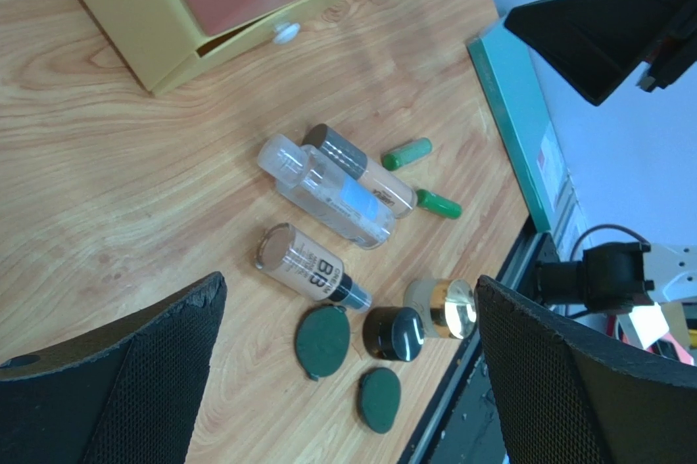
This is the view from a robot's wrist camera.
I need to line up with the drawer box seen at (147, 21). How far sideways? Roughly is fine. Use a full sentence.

The lateral offset of the drawer box seen at (147, 21) from the gripper fingertips is 10 centimeters to the left.

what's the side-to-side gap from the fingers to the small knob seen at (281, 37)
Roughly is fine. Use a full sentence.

Lining my fingers up with the small knob seen at (281, 37) takes a sideways move of 5 centimeters to the left.

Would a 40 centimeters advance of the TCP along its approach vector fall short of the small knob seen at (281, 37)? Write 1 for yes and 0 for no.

0

